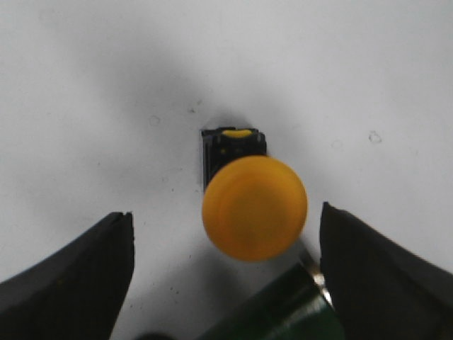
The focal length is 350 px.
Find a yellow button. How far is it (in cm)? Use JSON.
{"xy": [255, 205], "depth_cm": 12.2}
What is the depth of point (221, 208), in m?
0.12
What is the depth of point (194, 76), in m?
0.18
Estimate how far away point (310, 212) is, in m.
0.21
